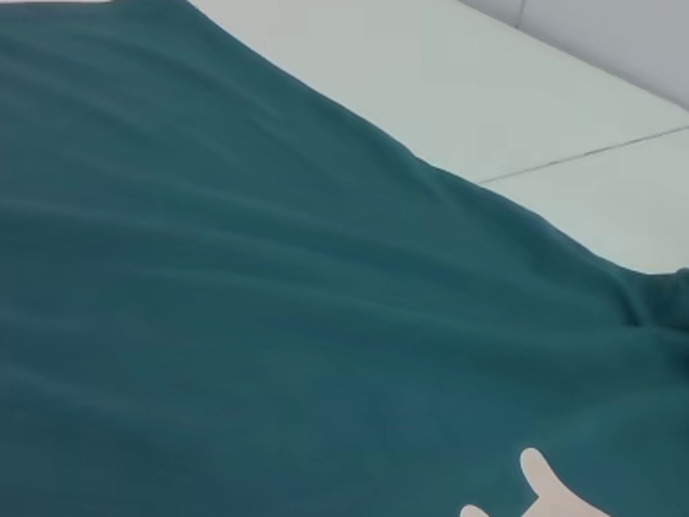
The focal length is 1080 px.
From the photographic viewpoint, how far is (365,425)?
0.37 m

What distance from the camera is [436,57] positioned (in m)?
0.79

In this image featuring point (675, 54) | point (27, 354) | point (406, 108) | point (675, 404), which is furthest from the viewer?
point (675, 54)

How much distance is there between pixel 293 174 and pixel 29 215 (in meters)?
0.14

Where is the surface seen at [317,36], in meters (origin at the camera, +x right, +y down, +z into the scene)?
(-0.018, -0.156, 0.760)

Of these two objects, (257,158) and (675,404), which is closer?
(675,404)

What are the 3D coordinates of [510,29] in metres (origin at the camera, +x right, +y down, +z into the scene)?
(0.141, -0.195, 0.913)

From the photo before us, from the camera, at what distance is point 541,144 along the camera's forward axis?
67.7 centimetres

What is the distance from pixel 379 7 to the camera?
0.87 meters

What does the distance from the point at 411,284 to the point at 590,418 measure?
0.10 meters

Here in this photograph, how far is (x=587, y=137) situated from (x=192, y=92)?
0.27 m

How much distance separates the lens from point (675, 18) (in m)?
0.83

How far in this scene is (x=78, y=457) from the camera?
329mm

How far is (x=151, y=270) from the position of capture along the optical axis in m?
0.43

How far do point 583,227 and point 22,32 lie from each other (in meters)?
0.33

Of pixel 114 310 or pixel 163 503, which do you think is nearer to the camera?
pixel 163 503

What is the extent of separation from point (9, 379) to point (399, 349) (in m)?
0.14

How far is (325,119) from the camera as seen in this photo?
61.0 cm

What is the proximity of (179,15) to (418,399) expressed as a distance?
394 millimetres

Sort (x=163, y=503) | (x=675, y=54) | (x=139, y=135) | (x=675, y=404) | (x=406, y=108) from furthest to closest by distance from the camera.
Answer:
(x=675, y=54), (x=406, y=108), (x=139, y=135), (x=675, y=404), (x=163, y=503)

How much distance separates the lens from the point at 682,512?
1.206ft

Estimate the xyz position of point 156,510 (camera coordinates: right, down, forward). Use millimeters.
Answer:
(-54, 73, 316)

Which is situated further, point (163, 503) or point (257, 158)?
point (257, 158)
